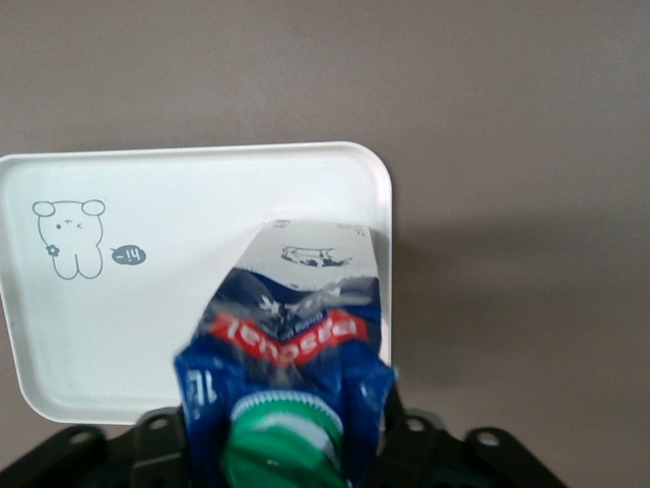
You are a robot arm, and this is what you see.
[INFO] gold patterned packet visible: no
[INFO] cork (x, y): not found
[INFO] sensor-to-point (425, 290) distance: 0.294m
